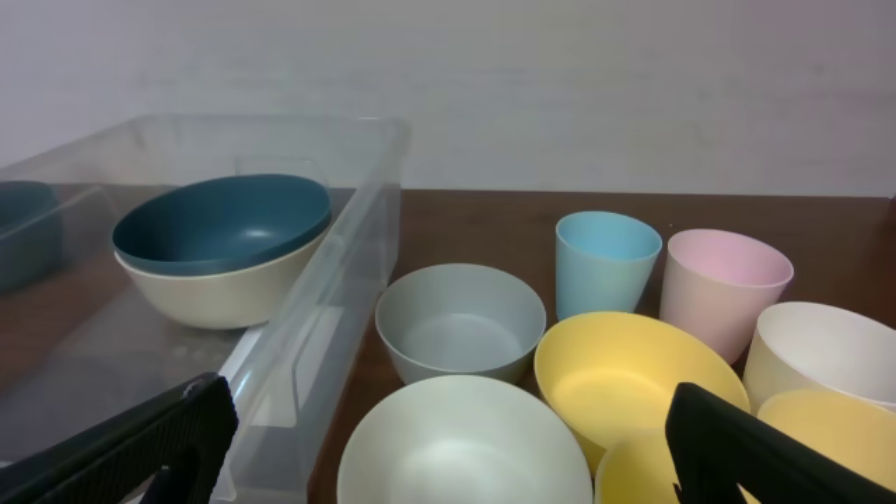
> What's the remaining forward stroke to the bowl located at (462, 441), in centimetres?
12.7 centimetres
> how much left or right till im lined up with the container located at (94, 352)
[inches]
10.9 inches to the left
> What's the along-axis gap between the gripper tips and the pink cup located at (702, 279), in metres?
0.194 metres
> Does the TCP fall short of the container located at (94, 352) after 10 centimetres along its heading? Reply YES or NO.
YES
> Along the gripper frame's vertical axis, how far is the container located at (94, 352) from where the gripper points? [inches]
5.9 inches down
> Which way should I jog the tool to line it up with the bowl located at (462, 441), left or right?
right
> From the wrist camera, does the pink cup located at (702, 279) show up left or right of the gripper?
right
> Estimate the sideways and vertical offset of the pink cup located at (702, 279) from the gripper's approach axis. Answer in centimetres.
17.0 centimetres to the right / 7.1 centimetres down
